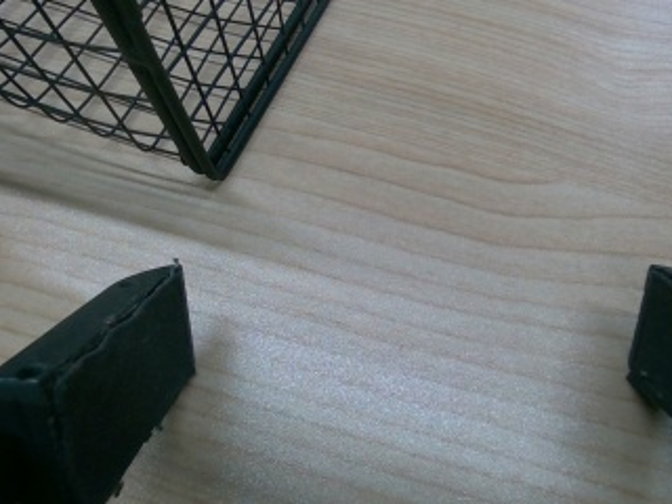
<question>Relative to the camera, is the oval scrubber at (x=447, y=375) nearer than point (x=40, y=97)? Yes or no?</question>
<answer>Not in the image.</answer>
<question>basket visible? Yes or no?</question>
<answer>Yes.</answer>
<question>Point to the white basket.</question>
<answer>Not in view.</answer>
